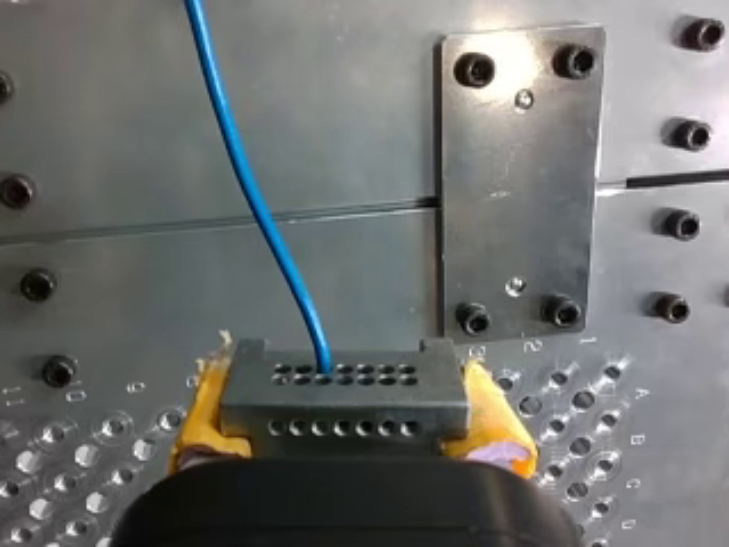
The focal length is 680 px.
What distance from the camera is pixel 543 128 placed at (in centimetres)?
21.8

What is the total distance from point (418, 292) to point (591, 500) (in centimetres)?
11.7

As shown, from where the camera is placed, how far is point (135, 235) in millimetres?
215

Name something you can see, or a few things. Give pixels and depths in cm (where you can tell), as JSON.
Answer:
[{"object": "blue cable", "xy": [249, 194]}, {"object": "dark connector", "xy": [349, 399], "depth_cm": 11.3}]

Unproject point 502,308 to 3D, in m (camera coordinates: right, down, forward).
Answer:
(0.047, 0.012, 0.236)

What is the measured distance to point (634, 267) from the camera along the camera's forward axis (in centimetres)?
24.3

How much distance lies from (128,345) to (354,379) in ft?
0.435

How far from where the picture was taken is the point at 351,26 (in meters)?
0.204

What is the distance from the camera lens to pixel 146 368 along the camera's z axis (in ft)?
0.754

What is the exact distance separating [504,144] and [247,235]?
86mm

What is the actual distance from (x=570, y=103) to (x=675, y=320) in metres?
0.089

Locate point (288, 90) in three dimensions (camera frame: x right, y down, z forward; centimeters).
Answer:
(-2.3, -5.5, 20.7)

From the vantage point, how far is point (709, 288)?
0.822 ft

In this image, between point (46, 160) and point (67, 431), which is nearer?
point (46, 160)

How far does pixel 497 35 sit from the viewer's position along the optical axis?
207mm

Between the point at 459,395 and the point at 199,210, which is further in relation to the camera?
the point at 199,210

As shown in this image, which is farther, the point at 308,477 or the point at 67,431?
the point at 67,431

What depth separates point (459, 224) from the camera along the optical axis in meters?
0.225
